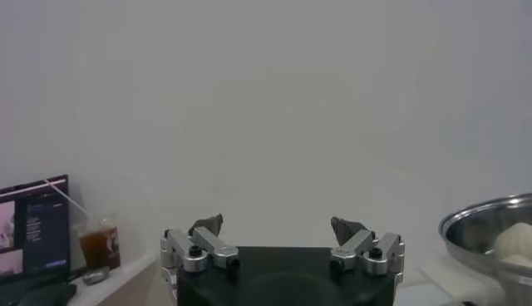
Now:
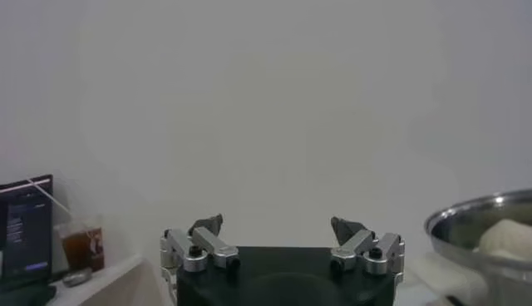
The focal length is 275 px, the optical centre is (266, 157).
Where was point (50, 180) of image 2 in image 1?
[66, 179]
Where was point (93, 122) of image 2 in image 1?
[106, 123]
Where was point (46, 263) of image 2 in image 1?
[65, 260]
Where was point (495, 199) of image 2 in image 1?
[510, 201]
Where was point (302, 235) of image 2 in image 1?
[312, 234]
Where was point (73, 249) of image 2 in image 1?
[91, 247]
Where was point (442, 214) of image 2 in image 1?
[456, 216]
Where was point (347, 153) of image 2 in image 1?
[358, 152]
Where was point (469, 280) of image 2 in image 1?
[486, 286]
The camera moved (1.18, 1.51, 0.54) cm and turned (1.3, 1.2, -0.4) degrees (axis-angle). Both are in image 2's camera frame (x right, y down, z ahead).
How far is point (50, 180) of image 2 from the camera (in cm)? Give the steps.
Match in image 1: (66, 179)
Lens distortion: small
Corrected for the turn = (66, 179) rotated by (-1.3, -1.2, 0.4) degrees = (56, 184)
Shift in x = 56 - 50 = 6 px, too small to triangulate
Depth ≈ 72.8 cm
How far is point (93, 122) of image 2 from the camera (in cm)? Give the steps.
Match in image 1: (106, 123)
Lens distortion: small
Corrected for the turn = (106, 123) rotated by (-1.3, -1.2, 0.4) degrees = (99, 128)
Shift in x = 99 - 93 = 6 px, too small to triangulate
Depth ≈ 73.1 cm
